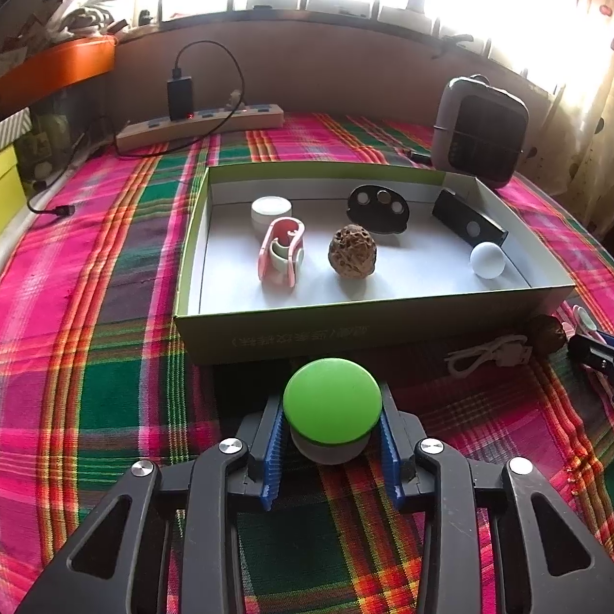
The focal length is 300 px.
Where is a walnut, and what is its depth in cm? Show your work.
Location: (353, 246)
Opposite edges: (349, 277), (356, 224)
Apparent size = sqrt((356 - 349)^2 + (277 - 224)^2) = 53 px
True size: about 3.0 cm
Distance from the camera = focal length * true size / apparent size = 300 * 3.0 / 53 = 17.0 cm
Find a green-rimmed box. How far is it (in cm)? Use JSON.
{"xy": [223, 240], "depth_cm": 18.8}
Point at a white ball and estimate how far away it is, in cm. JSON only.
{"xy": [488, 260], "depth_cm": 18.6}
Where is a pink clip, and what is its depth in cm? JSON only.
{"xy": [285, 231], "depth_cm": 17.8}
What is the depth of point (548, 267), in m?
0.181
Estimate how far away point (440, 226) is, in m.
0.235
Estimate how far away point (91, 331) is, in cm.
13.2
